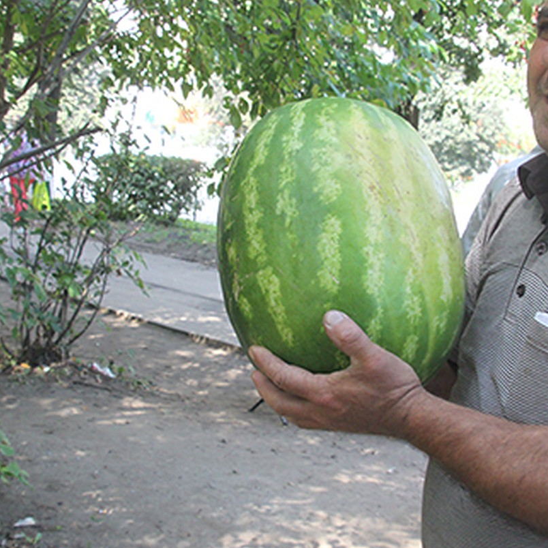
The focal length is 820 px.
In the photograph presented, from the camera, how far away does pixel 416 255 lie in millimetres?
1435

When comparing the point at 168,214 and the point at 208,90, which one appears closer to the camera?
the point at 208,90

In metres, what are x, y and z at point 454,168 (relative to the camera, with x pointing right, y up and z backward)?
(6.98, 4.06, -31.16)

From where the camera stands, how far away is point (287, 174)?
1475 millimetres

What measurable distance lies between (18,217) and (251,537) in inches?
84.8

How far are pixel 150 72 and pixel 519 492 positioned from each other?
5040 millimetres

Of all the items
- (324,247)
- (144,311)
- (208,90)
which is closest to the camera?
(324,247)

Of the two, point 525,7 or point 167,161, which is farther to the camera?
point 167,161

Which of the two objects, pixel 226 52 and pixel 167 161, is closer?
pixel 226 52

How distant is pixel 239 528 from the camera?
182 inches

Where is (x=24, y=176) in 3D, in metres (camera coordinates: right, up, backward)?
(-1.38, 0.54, -4.62)

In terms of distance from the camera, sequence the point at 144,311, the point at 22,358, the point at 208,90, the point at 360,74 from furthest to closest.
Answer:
the point at 144,311 > the point at 22,358 > the point at 208,90 > the point at 360,74

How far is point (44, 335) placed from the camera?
7.11 m

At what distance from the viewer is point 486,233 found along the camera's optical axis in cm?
179

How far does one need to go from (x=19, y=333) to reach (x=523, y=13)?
16.9ft

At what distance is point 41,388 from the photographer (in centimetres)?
662

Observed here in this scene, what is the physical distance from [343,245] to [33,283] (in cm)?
328

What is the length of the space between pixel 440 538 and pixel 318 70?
2.16 metres

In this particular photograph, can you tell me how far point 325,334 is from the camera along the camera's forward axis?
1.41 m

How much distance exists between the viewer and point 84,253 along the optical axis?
14.1 meters

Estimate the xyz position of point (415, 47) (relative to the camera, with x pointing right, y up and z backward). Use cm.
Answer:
(70, 112, -400)

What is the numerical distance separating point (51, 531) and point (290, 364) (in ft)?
10.9

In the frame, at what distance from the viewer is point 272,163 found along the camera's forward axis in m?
1.50
